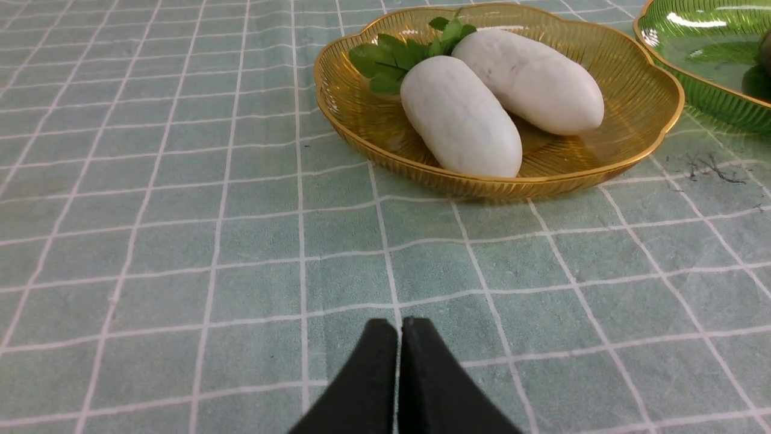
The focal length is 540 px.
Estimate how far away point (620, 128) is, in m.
0.39
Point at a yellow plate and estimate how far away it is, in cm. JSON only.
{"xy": [568, 163], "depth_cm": 36.6}
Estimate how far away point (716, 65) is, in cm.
46.5
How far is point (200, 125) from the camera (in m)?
0.41
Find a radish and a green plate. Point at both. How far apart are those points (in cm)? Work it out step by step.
Radish: at (544, 88), depth ≈ 36.0 cm
Green plate: at (700, 35), depth ≈ 48.9 cm
Gap across the image ≈ 19.3 cm
Depth gap = 48.9 - 36.0 = 12.9 cm
Straight-line distance = √(gap across the image² + depth gap²) = √(19.3² + 12.9²) = 23.2 cm
